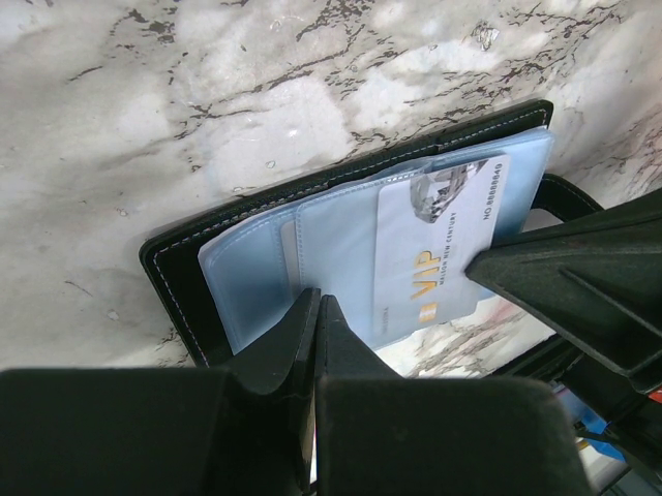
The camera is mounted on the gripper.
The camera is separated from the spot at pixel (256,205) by 119mm.
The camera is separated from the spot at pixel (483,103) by 146mm.
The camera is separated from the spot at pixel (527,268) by 167mm.
